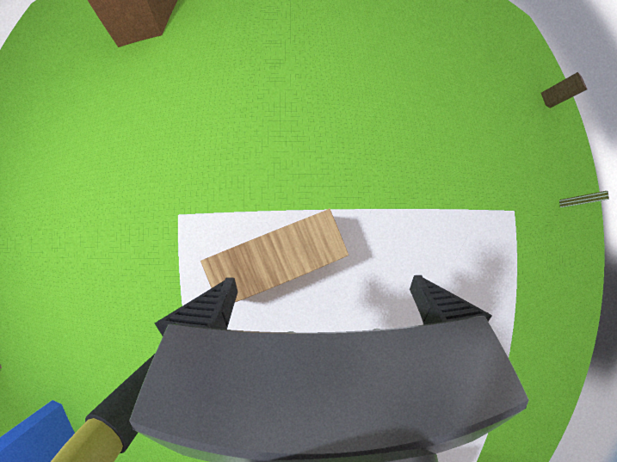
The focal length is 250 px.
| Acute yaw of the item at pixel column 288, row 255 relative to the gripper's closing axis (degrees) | 22 |
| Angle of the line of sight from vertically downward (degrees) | 9 |
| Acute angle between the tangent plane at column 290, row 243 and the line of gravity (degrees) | 90 |
